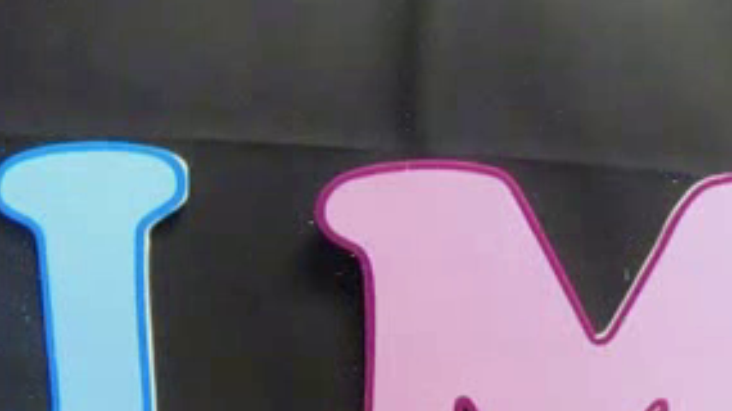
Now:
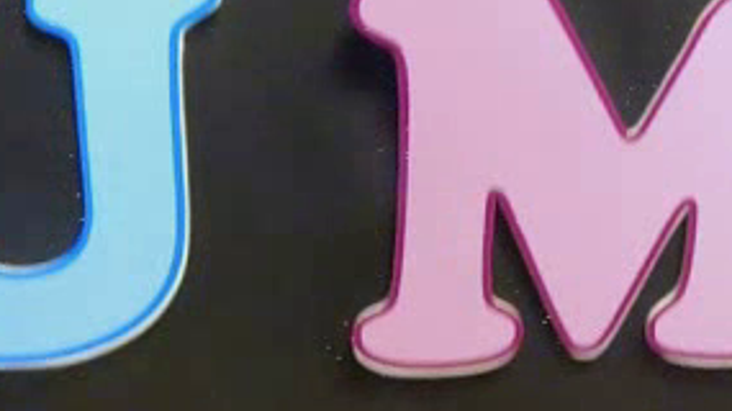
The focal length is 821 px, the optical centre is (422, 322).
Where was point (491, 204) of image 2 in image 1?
[459, 410]
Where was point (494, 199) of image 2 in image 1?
[462, 405]
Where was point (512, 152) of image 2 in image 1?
[480, 359]
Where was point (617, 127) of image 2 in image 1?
[586, 330]
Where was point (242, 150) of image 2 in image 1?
[208, 348]
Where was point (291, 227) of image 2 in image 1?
out of view
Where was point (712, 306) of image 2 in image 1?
out of view
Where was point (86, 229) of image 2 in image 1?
out of view
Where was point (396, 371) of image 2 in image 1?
out of view
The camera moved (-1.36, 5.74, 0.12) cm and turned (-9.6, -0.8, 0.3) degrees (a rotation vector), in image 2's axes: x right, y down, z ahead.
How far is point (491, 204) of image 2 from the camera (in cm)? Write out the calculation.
Same point in image 1: (459, 410)
Lens distortion: too large to triangulate
Depth ≈ 51.5 cm
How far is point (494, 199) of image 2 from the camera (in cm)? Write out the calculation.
Same point in image 1: (462, 405)
Lens distortion: too large to triangulate
Depth ≈ 51.2 cm
